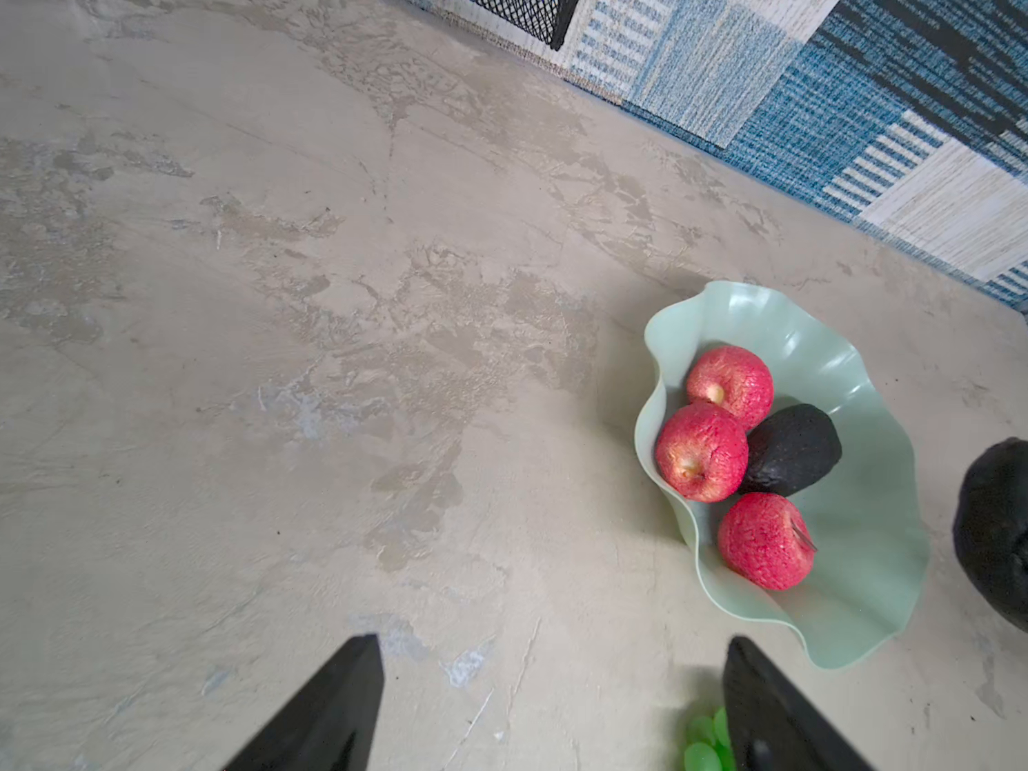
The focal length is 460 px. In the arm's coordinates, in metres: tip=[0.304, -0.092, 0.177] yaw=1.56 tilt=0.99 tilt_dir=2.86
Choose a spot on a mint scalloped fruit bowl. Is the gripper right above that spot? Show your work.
Mint scalloped fruit bowl: pixel (847, 607)
Going straight down, the gripper lands at: (419, 661)
Offset right in the image ≈ 0.255 m
Offset up in the image ≈ 0.026 m
Image right, in the arm's axes = (cos(yaw), sin(yaw)) = (cos(1.56), sin(1.56)) = (0.011, 1.000)
Image up, in the arm's axes = (-sin(yaw), cos(yaw)) = (-1.000, 0.011)
Move = offset right × image right + offset up × image up = 0.255 × (0.011, 1.000) + 0.026 × (-1.000, 0.011) = (-0.023, 0.255) m
New position = tip + move = (0.304, -0.092) + (-0.023, 0.255) = (0.281, 0.163) m
Distance to move = √((-0.023)² + 0.255²) = 0.256 m
Lined up (within 0.02 m)? 0.256 ≥ 0.02, so no
